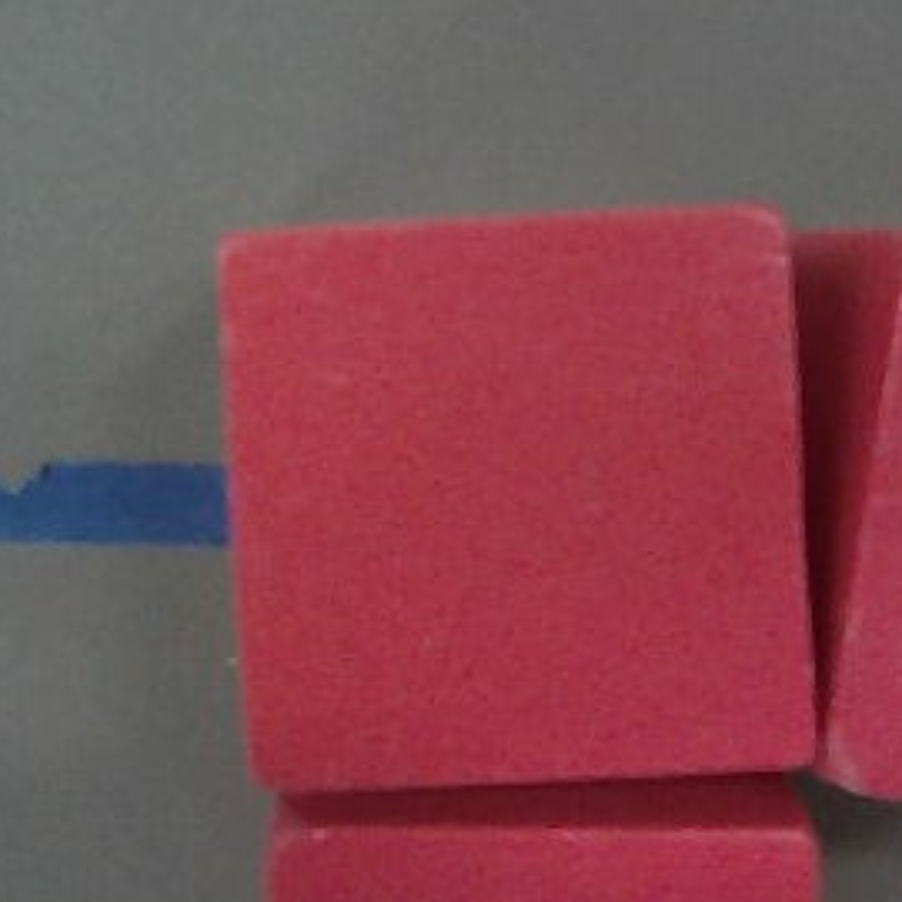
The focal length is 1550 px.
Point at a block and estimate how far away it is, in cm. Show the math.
Location: (516, 432)
Edges: (230, 516), (801, 485)
Size in pixels = sqrt((801 - 230)^2 + (516 - 485)^2) = 572 px
True size: about 5.2 cm
Depth = focal length * true size / size in pixels = 1550 * 5.2 / 572 = 14.1 cm
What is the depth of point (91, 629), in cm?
18.8
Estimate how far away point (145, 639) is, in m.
0.19
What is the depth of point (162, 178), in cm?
18.7
